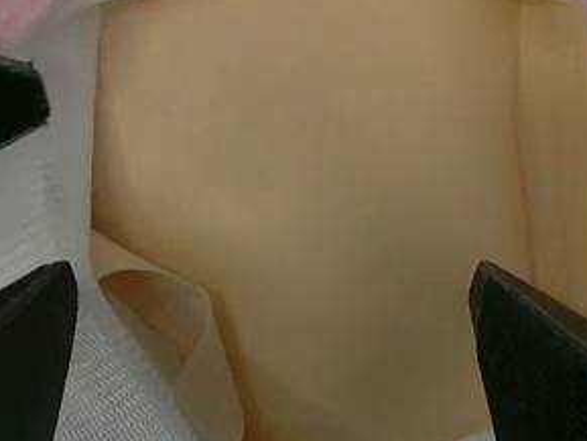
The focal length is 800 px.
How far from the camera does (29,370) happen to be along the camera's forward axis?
12.2 centimetres

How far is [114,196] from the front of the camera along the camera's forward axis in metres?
0.169

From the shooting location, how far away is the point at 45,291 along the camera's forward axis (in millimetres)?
131

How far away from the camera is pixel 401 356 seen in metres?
0.162

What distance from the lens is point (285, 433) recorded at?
16.7cm

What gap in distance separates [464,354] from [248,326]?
0.143ft

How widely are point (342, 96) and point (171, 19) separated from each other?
0.042 metres

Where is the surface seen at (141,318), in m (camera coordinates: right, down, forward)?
(-0.032, 0.020, 0.167)

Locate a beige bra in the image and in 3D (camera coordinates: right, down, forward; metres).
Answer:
(360, 177), at (0.013, -0.009, 0.162)

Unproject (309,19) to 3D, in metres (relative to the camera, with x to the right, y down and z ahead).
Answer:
(0.003, -0.042, 0.165)

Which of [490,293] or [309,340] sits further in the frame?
[309,340]

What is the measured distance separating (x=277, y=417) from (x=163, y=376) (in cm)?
2.5

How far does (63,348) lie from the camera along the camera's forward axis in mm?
142

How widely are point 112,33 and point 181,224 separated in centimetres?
4.6

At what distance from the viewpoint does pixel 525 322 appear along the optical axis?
119mm

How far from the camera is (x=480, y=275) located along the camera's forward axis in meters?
0.147
